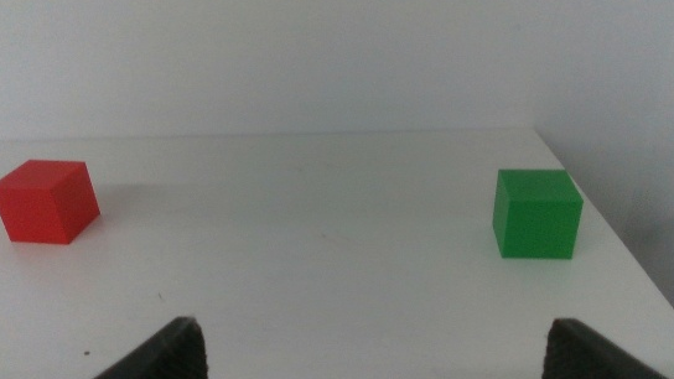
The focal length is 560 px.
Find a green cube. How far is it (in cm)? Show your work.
Position in the image: (537, 214)
Endpoints: (536, 257), (538, 169)
Size in pixels = √((538 − 536)² + (257 − 169)²) = 88 px
Physical size ≈ 6.8 cm
Distance from the camera = focal length × physical size ÷ size in pixels = 560 × 6.8 ÷ 88 = 43.3 cm
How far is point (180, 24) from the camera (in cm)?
58.4
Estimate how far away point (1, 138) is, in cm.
65.0
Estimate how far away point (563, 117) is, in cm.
63.0
